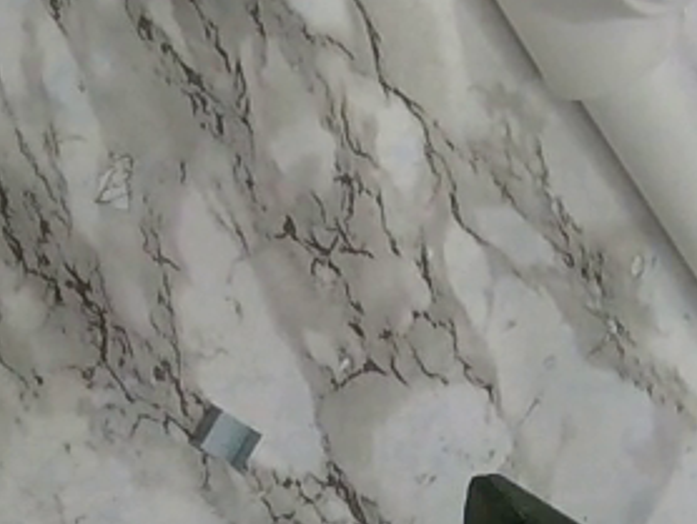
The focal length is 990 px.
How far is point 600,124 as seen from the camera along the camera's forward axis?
0.852 ft

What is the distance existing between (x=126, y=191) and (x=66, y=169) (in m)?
0.014

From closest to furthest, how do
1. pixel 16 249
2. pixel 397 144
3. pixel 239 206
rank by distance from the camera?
pixel 16 249 → pixel 239 206 → pixel 397 144

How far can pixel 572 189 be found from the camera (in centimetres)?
27.4

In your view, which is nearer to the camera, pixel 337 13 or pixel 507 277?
pixel 337 13

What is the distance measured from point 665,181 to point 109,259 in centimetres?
14.6

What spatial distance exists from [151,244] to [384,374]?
2.80 inches

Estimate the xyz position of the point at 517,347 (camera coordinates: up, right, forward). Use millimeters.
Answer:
(-23, 45, 271)

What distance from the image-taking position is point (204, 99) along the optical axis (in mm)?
214

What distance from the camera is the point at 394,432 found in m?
0.252

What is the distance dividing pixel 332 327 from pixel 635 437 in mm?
115

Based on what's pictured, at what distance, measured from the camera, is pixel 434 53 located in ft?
0.805

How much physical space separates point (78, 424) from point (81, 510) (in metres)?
0.020

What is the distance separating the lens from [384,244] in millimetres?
244

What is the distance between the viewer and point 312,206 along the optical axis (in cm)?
23.2

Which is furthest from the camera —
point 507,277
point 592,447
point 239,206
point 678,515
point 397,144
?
point 678,515

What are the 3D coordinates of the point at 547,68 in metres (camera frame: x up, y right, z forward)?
(0.045, 0.047, 0.248)

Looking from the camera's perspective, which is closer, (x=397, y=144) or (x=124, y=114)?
(x=124, y=114)

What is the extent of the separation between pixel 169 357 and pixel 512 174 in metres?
0.103

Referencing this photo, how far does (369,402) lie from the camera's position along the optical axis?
0.809 feet

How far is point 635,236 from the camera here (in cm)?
28.9

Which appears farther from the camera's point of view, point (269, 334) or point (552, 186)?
point (552, 186)

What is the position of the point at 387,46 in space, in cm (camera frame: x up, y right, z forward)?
(5.0, 0.8, 23.8)
